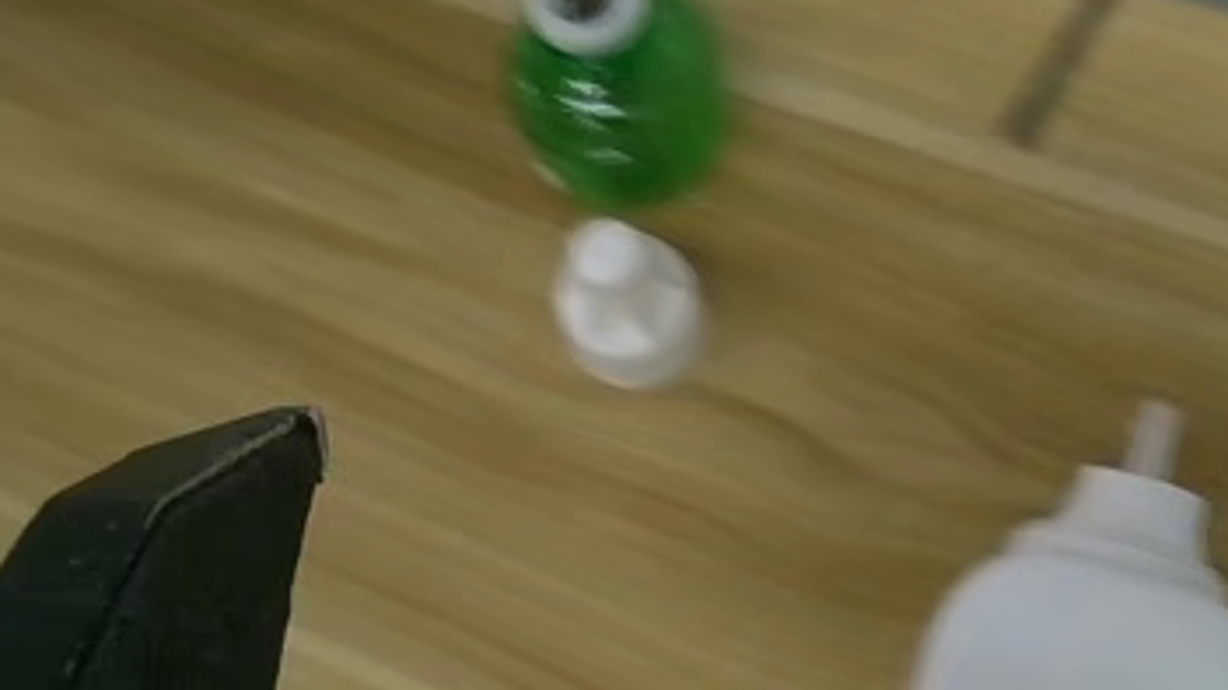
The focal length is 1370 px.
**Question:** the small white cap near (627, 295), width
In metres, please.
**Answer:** around 0.027 metres

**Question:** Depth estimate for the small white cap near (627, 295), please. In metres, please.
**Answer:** around 0.255 metres

